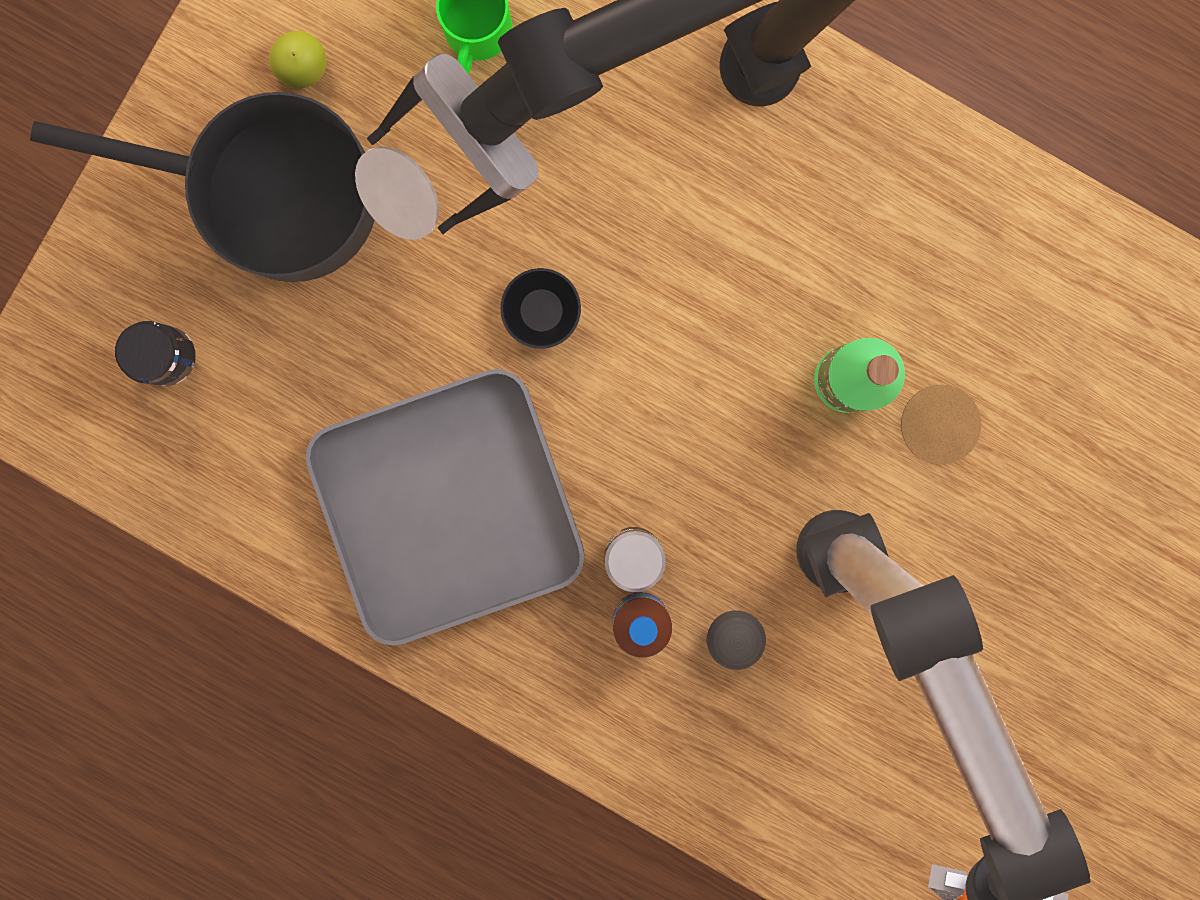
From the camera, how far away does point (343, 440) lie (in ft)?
7.684

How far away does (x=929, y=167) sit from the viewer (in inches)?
92.29

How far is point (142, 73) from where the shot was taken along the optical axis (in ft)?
7.690

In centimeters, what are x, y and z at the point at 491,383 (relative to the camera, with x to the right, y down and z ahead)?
(-12.3, -7.6, 234.2)

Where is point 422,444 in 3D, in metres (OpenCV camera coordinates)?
(-0.202, -0.006, 2.342)

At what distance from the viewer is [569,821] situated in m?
3.183

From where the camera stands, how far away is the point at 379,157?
6.715 feet

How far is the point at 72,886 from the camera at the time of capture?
10.445 ft

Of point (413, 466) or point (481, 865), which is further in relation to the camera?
point (481, 865)

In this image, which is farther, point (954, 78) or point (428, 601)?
point (954, 78)

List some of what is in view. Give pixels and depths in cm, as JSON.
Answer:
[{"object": "jar", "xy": [155, 353], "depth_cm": 222.6}, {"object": "coaster", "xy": [397, 193], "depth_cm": 206.1}]

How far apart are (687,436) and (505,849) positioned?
1079mm

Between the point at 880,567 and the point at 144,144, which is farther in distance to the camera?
the point at 144,144

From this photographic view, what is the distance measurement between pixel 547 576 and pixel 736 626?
0.225 metres

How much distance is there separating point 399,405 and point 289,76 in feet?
1.266

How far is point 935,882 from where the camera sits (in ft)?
6.750

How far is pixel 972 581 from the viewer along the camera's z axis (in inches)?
92.36

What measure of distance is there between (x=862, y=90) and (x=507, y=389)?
1.733 feet
